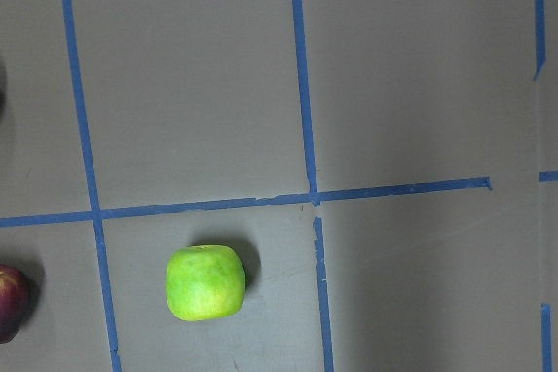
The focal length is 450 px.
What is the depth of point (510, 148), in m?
0.47
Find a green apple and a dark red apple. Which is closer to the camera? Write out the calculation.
Green apple: pixel (204, 284), depth ≈ 42.2 cm
Dark red apple: pixel (14, 284), depth ≈ 47.2 cm
Compare the depths: 42.2 < 47.2
Closer to the camera: green apple
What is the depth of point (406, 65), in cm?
46.3
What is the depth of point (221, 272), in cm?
42.8
